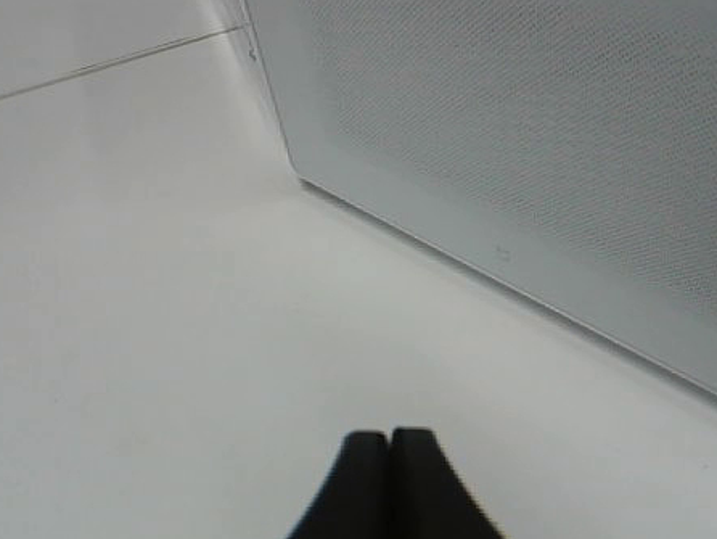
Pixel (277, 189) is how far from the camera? 21.5 in
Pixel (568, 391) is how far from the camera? 15.9 in
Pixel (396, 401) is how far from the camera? 16.4 in
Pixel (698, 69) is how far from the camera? 10.3 in
